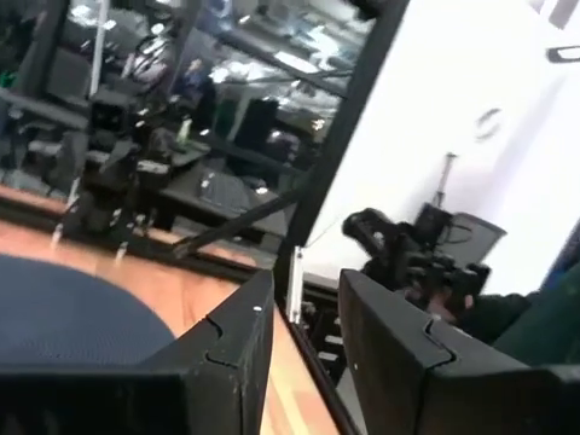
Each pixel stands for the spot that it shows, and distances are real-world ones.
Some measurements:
Q: The spot at pixel (390, 119) and the spot at pixel (430, 87): distance? No need to be exact.
A: Roughly 0.4 m.
Q: Given the spot at pixel (410, 189) and the spot at pixel (157, 219), return the one closer to the camera.
A: The spot at pixel (157, 219).
Q: Checking: how far is the spot at pixel (430, 87) from my camera right now? No need to be exact.
A: Roughly 2.9 m.
Q: How far are the spot at pixel (410, 189) and the spot at pixel (467, 168) from each other? No need to be exact.
A: Roughly 0.5 m.
Q: Please tell me the depth of the spot at pixel (551, 52) as seen from the camera. No need to be exact.
A: Roughly 2.8 m.
Q: What's the depth to the spot at pixel (467, 168)? No need to be exact.
A: Roughly 3.0 m.
Q: Camera distance of the spot at pixel (291, 134)? No need to be exact.
A: Roughly 3.1 m.
